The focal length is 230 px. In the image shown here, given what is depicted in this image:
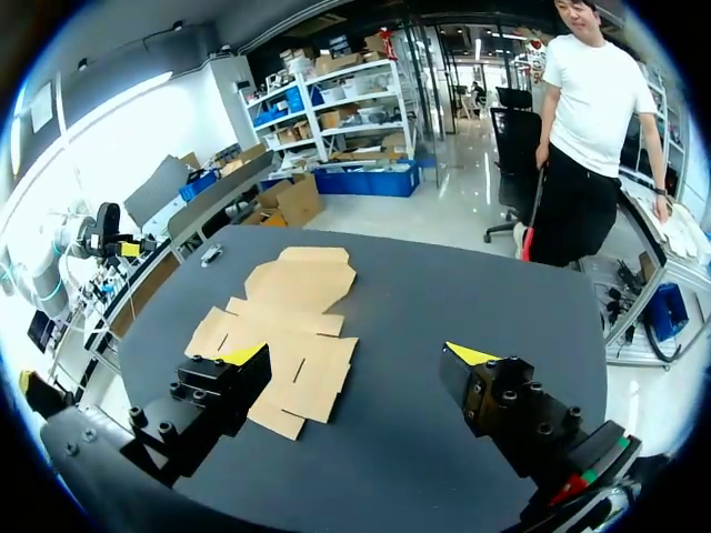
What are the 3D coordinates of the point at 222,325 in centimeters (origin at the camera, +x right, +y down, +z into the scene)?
(-28.9, 12.7, 43.2)

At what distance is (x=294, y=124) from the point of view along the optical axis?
102.67 inches

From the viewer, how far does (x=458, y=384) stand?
90 millimetres

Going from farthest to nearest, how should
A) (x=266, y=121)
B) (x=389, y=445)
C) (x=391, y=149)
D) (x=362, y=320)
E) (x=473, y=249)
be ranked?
(x=266, y=121) → (x=391, y=149) → (x=473, y=249) → (x=362, y=320) → (x=389, y=445)

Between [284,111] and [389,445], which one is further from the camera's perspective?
[284,111]

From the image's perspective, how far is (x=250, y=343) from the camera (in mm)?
383

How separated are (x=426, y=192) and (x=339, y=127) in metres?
1.294

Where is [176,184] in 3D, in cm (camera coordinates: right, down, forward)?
(-229.2, -103.5, 216.6)

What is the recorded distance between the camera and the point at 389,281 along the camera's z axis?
0.426 m

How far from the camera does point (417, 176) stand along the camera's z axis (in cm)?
223.1

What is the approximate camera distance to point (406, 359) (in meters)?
0.306

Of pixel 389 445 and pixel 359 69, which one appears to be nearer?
pixel 389 445

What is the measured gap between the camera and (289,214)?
2014 mm

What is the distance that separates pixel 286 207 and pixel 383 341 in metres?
1.869

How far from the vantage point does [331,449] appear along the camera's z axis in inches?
9.04

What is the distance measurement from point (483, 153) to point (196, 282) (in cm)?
357.9

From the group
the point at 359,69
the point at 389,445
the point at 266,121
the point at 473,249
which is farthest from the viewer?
the point at 266,121

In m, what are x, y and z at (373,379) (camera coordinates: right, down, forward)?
(0.022, 0.154, 0.295)

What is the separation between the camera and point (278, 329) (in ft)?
1.301

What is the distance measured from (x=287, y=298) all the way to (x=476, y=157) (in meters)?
3.257

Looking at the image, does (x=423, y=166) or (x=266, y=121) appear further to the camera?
(x=266, y=121)

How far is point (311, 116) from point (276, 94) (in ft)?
2.570

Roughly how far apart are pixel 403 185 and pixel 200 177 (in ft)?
6.645
